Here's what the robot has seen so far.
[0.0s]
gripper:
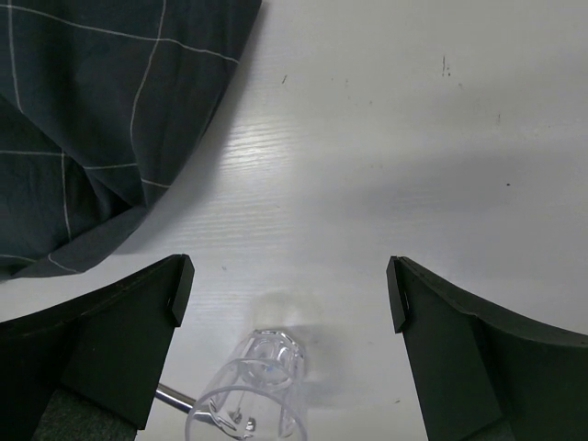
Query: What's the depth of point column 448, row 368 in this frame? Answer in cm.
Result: 9.3
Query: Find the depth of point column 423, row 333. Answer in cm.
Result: 11.3
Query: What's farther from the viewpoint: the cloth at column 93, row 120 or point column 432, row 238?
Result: point column 432, row 238
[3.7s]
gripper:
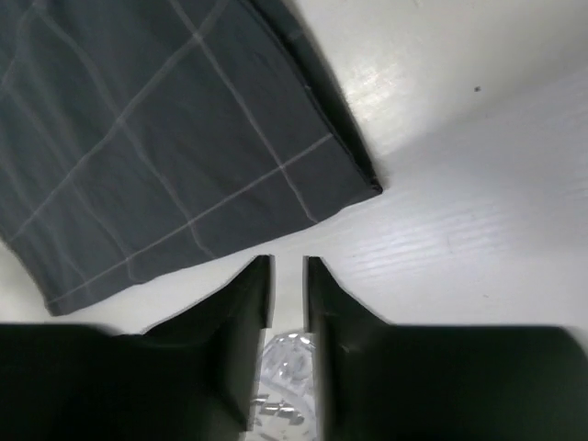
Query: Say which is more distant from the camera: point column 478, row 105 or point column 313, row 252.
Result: point column 313, row 252
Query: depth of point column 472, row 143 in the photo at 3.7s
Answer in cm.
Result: 17.2
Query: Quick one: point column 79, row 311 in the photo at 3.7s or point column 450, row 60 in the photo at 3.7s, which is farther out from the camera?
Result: point column 79, row 311 in the photo at 3.7s
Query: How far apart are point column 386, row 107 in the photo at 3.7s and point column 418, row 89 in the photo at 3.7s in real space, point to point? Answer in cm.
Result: 1.8
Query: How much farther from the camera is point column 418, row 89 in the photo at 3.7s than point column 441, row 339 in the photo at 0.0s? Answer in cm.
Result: 7.3
